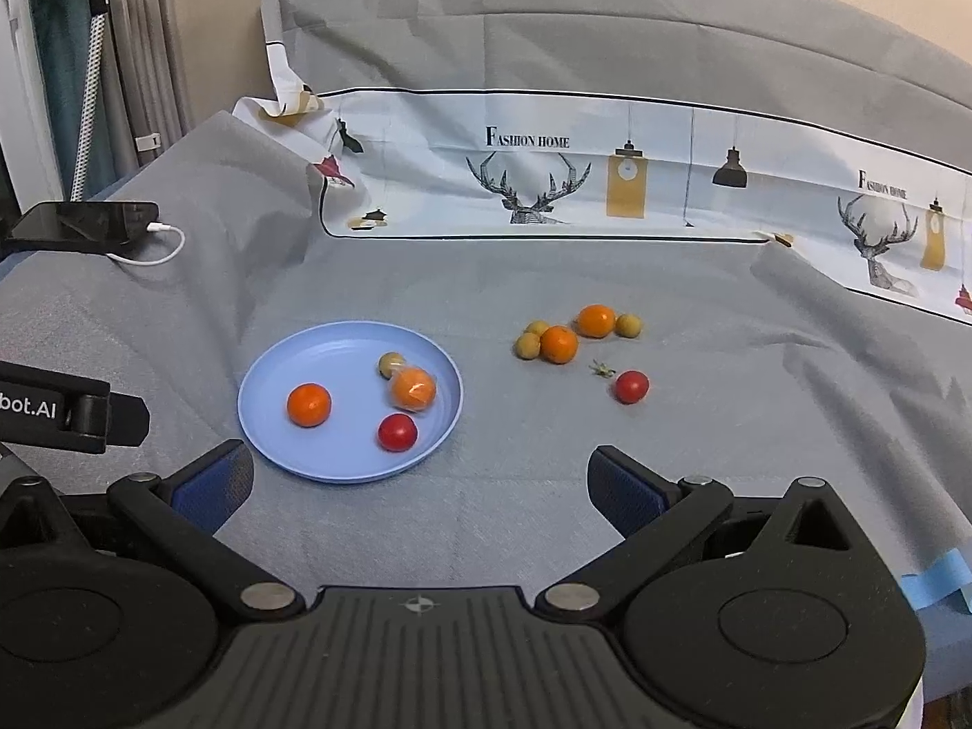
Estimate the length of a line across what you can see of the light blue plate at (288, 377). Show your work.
Physical span ≈ 19.7 cm
Edges: (237, 402), (462, 402)
Apparent span = 462 − 237 = 225 px
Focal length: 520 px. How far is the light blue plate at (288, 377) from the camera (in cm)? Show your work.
Depth = focal length × physical span / apparent span = 520 × 19.7 / 225 = 45.5 cm
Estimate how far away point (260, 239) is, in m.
0.565
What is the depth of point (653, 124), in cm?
66.3
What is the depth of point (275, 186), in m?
0.597
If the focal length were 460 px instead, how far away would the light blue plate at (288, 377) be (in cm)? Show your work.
Depth = focal length × physical span / apparent span = 460 × 19.7 / 225 = 40.3 cm
